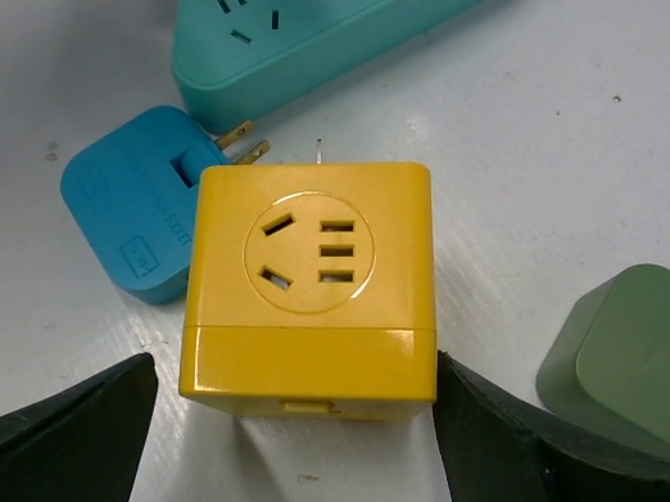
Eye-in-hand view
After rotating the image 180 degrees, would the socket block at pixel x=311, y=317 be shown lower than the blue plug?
no
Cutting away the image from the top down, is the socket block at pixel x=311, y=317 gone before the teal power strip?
no
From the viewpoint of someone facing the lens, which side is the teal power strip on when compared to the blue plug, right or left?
left
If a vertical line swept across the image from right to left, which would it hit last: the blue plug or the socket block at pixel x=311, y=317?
the blue plug
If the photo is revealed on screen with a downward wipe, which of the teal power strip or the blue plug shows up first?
the teal power strip
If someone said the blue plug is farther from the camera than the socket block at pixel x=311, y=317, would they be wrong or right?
right
